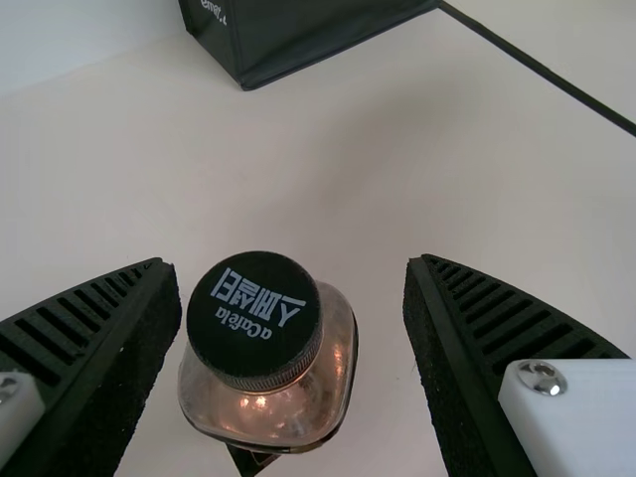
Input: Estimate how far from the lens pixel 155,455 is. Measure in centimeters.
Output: About 23.3 cm.
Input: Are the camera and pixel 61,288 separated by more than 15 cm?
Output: Yes.
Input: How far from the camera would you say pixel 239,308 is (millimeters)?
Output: About 108 mm.
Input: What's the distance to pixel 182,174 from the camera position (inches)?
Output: About 13.5 in.
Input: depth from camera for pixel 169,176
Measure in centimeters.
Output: About 34.2 cm.
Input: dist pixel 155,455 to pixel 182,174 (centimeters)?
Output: About 21.8 cm.
